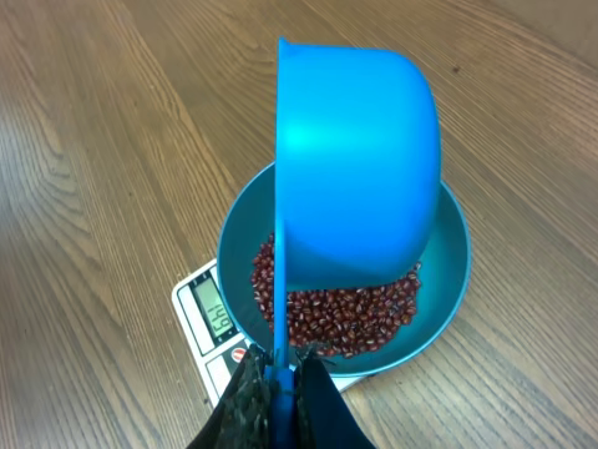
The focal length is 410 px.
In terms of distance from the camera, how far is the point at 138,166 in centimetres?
46.7

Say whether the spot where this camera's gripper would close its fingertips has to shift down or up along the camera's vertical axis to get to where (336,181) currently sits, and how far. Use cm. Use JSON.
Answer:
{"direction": "up", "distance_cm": 4.5}

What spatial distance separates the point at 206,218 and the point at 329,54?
33.0 cm

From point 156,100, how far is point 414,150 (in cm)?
48.3

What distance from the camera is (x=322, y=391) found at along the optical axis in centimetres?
7.0

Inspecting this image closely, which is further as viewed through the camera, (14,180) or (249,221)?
(14,180)

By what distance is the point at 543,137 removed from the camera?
0.39 m

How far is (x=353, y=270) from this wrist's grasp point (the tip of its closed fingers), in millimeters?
31

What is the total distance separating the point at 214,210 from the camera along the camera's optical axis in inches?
16.60

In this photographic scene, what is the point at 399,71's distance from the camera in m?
0.11

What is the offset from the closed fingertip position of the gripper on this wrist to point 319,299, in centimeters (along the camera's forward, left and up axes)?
(20.9, -1.7, -2.2)

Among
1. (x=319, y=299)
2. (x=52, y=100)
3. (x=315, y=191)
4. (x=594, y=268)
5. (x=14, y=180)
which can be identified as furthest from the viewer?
(x=52, y=100)

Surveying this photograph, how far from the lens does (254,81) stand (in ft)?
1.62

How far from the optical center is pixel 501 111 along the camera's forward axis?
0.41m

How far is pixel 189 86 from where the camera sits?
51.1 centimetres

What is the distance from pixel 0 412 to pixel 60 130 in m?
0.34

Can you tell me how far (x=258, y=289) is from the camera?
0.31 meters

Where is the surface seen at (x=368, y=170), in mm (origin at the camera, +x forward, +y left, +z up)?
(97, -17, 13)

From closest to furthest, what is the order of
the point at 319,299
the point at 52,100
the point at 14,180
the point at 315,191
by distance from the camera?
the point at 315,191
the point at 319,299
the point at 14,180
the point at 52,100

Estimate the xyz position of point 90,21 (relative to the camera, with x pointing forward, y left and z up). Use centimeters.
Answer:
(61.9, 32.6, 31.6)

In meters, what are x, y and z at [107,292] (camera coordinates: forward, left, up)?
(0.403, 0.193, -0.068)

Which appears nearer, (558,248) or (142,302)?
(558,248)

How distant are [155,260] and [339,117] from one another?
354mm

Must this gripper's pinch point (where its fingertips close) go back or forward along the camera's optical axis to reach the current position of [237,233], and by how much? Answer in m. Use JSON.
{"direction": "forward", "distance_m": 0.209}

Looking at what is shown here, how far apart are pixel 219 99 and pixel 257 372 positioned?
18.15 inches

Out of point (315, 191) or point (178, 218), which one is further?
point (178, 218)

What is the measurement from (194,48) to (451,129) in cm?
35.4
